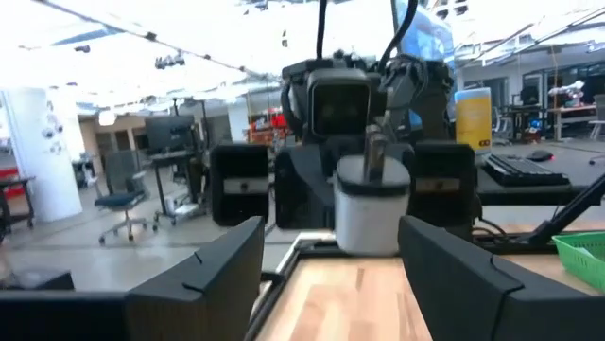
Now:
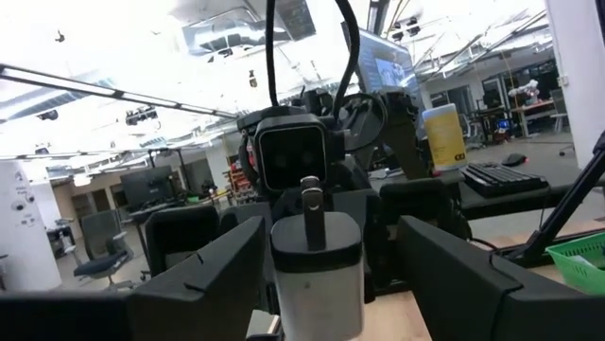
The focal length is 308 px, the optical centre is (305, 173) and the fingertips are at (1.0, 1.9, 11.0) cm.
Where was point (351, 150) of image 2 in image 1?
[390, 108]
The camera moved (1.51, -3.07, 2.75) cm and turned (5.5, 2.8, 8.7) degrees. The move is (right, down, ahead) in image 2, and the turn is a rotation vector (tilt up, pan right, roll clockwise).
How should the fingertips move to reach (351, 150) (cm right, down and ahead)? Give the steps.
Match in image 1: (390, 108)
Lens distortion: small
With the camera's turn undone = (390, 108) rotated by (-5.5, -2.8, -8.7) degrees = (365, 128)
Disparity in y = 128 − 150 = -22 px
Pixels from centre = 128 − 173 = -45 px
Depth = (focal length × move down − pixels from centre × move ahead) ÷ disparity = (308 × (-3.07) − (-45) × 2.75) ÷ (-22) = (-945.56 − (-123.75)) ÷ (-22) = -821.81 ÷ (-22) = 37.4 cm
Right of the camera = (x − centre x) × depth ÷ focal length = (351 − 305) × 37.4 ÷ 308 = 5.6 cm
Down from the camera = (y − centre y) × depth ÷ focal length = (150 − 173) × 37.4 ÷ 308 = -2.8 cm
Offset = (right, down, depth) − fingertips = (5.6, -2.8, 37.4) − (1.0, 1.9, 11.0) = (4.6, -4.7, 26.4) cm
Between the fingers? no
